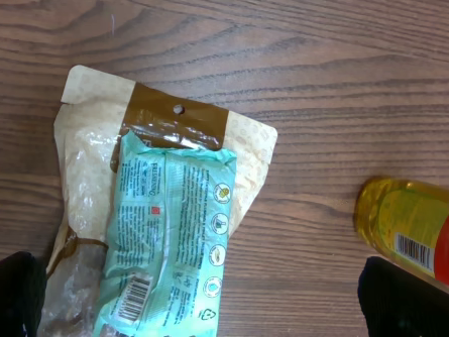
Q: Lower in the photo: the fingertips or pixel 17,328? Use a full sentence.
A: In the photo, pixel 17,328 appears lower than the fingertips.
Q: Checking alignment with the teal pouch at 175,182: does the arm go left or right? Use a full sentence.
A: To line up with the teal pouch at 175,182, the gripper must shift left.
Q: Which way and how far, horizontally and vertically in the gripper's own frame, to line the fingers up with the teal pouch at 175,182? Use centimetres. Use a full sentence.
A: The in-plane displacement from the gripper axis to the teal pouch at 175,182 amounts to 1.3 centimeters left and 3.0 centimeters down.
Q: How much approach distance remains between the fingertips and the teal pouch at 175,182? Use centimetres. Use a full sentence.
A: For the fingertips to be even with the teal pouch at 175,182, the arm must advance 10.2 centimeters.
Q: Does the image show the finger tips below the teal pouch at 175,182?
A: Yes.
